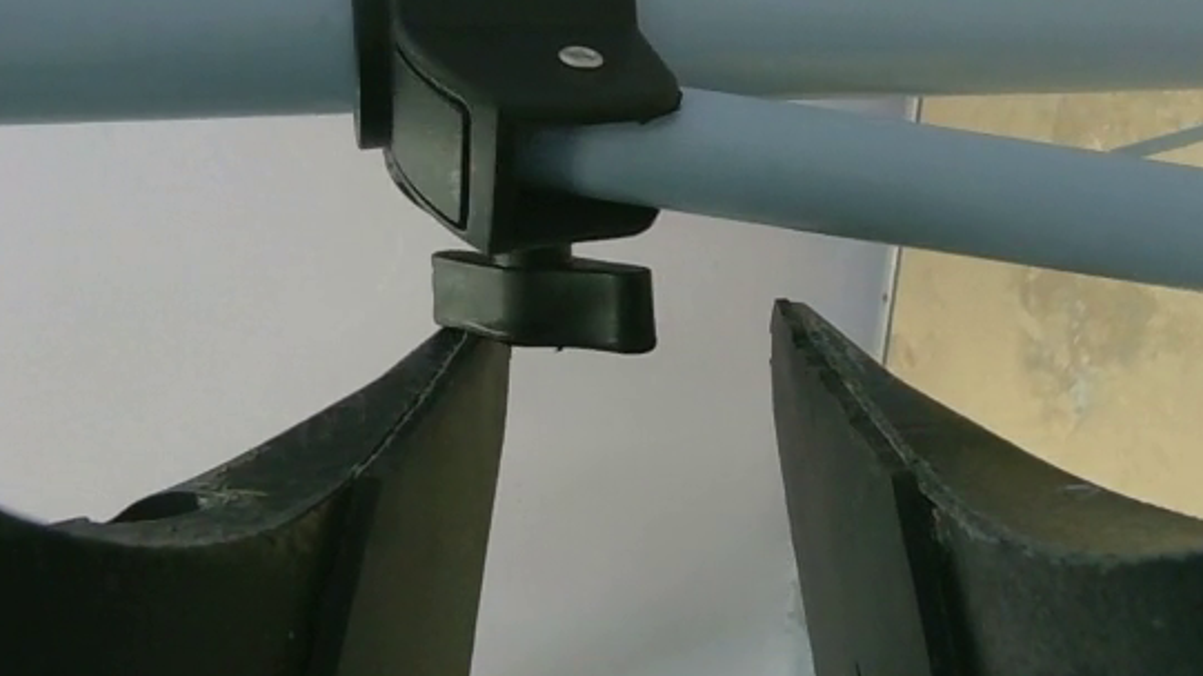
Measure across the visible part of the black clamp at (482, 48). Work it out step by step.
Physical size: about 3.3 cm
Endpoints: (358, 54), (647, 42)
Size in the image = sqrt((647 - 358)^2 + (54 - 42)^2) = 289 px
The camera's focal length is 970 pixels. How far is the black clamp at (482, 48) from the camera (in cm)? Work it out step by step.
Distance from the camera = focal length * physical size / size in the image = 970 * 3.3 / 289 = 11.1 cm
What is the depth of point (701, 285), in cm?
61.3
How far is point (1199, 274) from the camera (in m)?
0.11
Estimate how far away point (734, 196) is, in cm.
10.7
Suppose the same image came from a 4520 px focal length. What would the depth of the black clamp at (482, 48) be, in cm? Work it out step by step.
Distance from the camera = focal length * physical size / size in the image = 4520 * 3.3 / 289 = 51.6 cm
